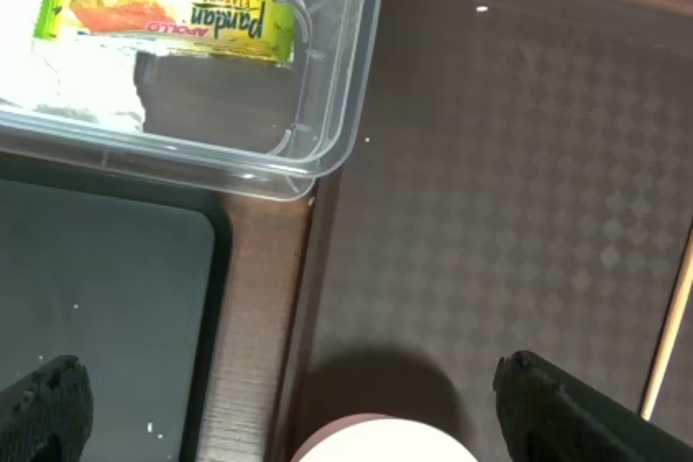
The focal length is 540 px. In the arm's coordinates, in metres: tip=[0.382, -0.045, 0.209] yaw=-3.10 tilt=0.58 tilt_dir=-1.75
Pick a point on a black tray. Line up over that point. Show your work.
Black tray: at (506, 203)
Going straight down, the gripper lands at: (234, 293)
Offset right in the picture ≈ 0.168 m
Offset up in the picture ≈ 0.056 m
Picture right, in the arm's axes = (cos(yaw), sin(yaw)) = (cos(-3.10), sin(-3.10)) = (-0.999, -0.042)
Picture up, in the arm's axes = (-sin(yaw), cos(yaw)) = (0.042, -0.999)
Move = offset right × picture right + offset up × picture up = 0.168 × (-0.999, -0.042) + 0.056 × (0.042, -0.999) = (-0.165, -0.063) m
New position = tip + move = (0.382, -0.045) + (-0.165, -0.063) = (0.217, -0.108) m
Length of the move = √((-0.165)² + (-0.063)²) = 0.177 m
Lined up to begin with (within 0.02 m)? 0.177 ≥ 0.02, so no
